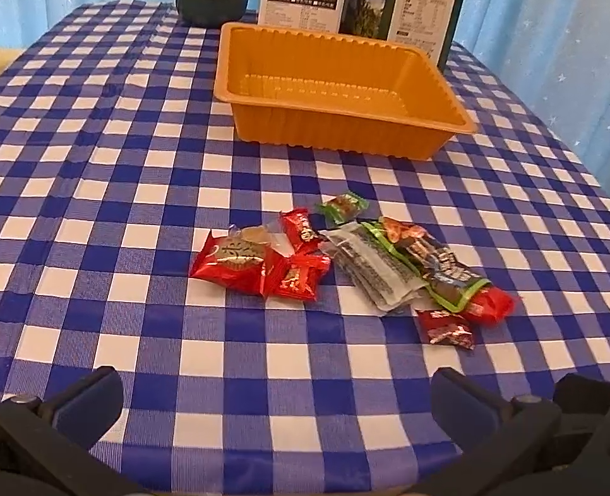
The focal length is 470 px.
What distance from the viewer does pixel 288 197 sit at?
17.00 inches

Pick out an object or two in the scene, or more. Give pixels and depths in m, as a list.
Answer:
- empty orange tray (340, 110): 0.440 m

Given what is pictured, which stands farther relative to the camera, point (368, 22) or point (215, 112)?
point (368, 22)

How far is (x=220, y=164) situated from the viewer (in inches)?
17.78

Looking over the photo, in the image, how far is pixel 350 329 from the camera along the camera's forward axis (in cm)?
33.5

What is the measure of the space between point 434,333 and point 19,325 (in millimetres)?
296

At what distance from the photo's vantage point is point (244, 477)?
0.236 metres

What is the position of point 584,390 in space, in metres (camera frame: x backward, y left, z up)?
(-0.156, -0.111, -0.055)

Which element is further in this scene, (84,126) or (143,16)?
(143,16)

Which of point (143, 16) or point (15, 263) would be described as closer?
point (15, 263)

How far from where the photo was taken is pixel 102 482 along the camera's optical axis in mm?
62

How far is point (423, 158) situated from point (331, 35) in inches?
8.43

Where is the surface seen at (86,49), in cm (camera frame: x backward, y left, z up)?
(-60.7, 32.2, 29.9)

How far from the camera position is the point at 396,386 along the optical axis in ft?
1.004

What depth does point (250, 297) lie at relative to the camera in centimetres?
33.8

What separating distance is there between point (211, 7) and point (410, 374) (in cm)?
66.2

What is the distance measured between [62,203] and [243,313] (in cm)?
19.5

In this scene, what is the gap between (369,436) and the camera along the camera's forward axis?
0.272 m
